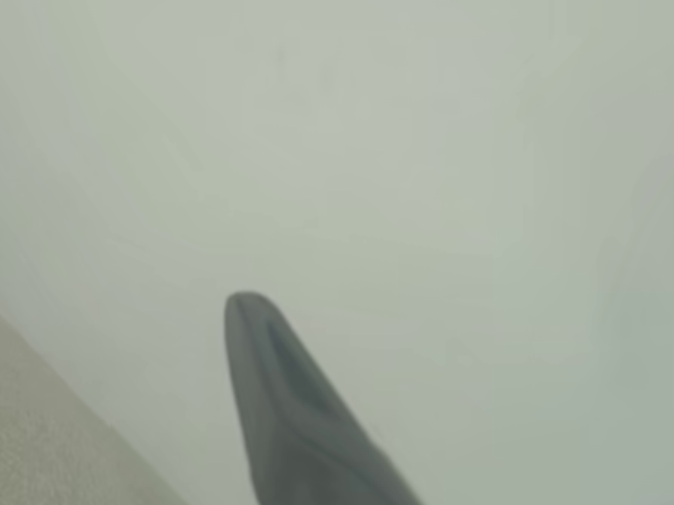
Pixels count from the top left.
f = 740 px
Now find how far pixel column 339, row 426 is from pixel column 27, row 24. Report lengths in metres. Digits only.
0.548

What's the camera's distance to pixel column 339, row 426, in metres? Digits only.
0.082

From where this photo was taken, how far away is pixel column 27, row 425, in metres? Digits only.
0.391

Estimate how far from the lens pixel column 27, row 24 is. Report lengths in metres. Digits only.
0.533

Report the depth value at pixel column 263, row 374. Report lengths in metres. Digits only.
0.088

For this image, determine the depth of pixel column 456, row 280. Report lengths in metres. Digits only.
0.844

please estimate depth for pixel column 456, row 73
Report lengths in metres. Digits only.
0.704

